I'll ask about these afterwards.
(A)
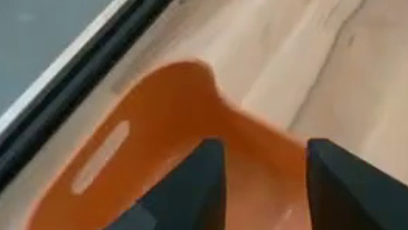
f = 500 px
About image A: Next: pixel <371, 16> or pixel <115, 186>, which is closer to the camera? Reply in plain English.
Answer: Looking at pixel <371, 16> and pixel <115, 186>, what sits nearer the lens is pixel <115, 186>.
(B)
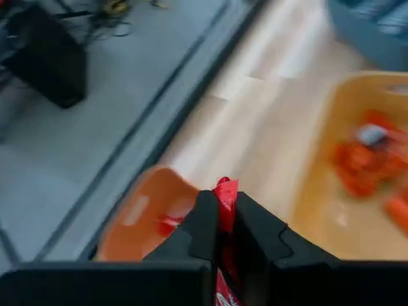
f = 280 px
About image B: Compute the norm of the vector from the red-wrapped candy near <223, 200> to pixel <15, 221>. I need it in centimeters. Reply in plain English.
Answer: The vector from the red-wrapped candy near <223, 200> to pixel <15, 221> has a length of 231.7 centimeters.
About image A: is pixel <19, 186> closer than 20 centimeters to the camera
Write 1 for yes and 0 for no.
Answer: 0
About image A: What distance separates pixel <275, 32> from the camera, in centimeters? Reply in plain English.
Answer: Judging by eye, pixel <275, 32> is 38.5 centimeters from the camera.
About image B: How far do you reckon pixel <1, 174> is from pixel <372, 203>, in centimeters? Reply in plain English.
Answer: The real-world distance between pixel <1, 174> and pixel <372, 203> is approximately 274.2 centimeters.
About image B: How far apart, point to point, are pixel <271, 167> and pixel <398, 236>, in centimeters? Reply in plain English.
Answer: In the real scene, pixel <271, 167> and pixel <398, 236> are separated by 15.9 centimeters, point to point.
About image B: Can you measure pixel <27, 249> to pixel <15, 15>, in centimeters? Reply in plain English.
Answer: distance from pixel <27, 249> to pixel <15, 15> is roughly 175.4 centimeters
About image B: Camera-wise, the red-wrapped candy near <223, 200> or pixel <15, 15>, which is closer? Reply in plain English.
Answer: Weighing the red-wrapped candy near <223, 200> against pixel <15, 15> for camera distance, the nearer is the red-wrapped candy near <223, 200>.
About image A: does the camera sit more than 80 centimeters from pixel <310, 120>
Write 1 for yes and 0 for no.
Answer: 0
